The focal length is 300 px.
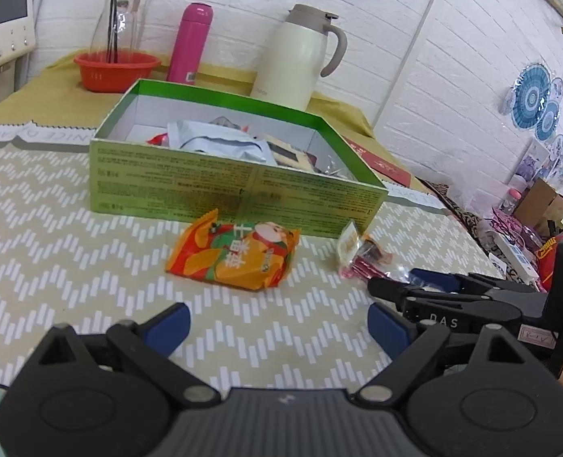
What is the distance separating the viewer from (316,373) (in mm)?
187

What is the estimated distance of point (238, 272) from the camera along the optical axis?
215mm

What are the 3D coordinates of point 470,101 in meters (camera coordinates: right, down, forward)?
(0.648, -0.442, 0.820)

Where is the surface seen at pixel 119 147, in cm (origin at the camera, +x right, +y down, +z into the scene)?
(-12.2, -6.1, 19.8)

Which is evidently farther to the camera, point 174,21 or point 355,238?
point 174,21

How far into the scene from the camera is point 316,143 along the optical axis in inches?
17.68

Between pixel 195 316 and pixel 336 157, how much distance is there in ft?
0.936

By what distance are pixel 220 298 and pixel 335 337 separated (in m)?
0.091

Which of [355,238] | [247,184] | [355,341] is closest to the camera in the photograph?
[355,341]

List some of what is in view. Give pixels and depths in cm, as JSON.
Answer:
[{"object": "green box", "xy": [235, 182], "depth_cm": 24.5}, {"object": "desk", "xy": [37, 227], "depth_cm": 19.0}]

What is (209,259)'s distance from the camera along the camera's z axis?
22.2cm

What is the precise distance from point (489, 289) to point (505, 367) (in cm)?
20.9

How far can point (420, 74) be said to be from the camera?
0.734 metres

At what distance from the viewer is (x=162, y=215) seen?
0.820 ft

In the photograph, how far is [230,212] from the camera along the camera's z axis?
265 mm

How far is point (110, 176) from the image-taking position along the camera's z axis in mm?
211

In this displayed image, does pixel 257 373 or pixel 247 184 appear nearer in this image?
pixel 257 373

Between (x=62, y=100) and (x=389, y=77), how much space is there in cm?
79.1
